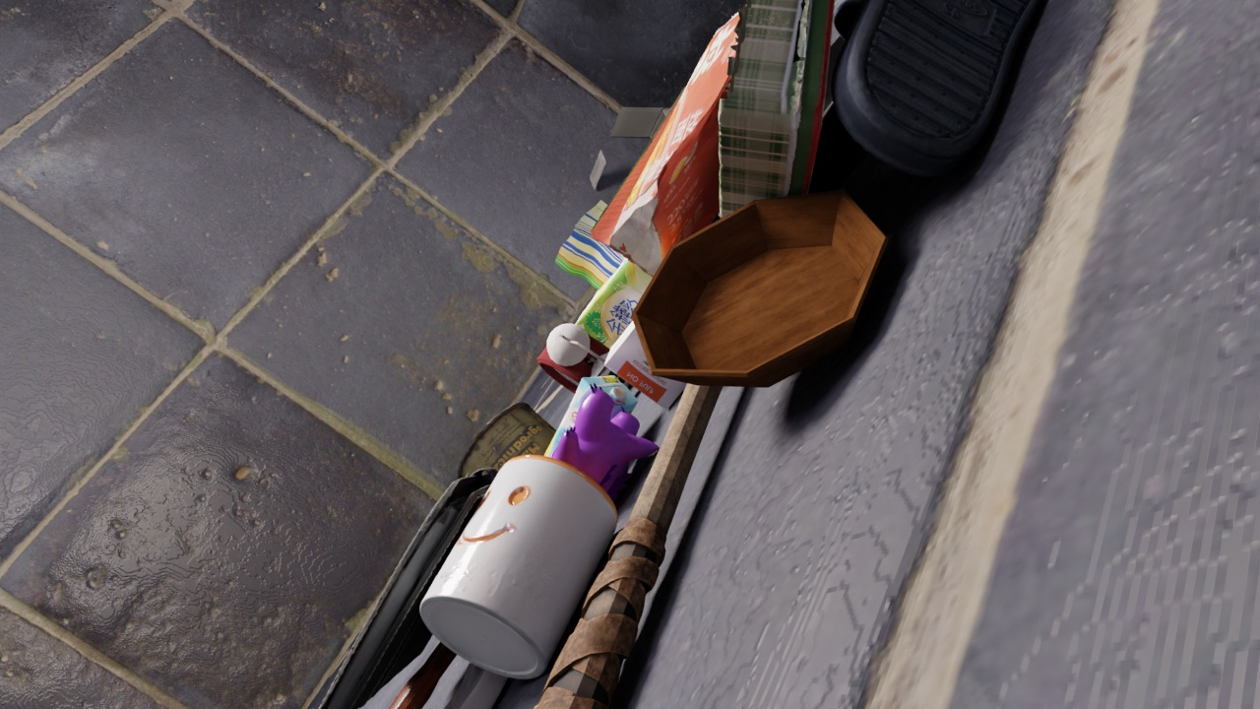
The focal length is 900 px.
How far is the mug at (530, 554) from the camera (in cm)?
53.9
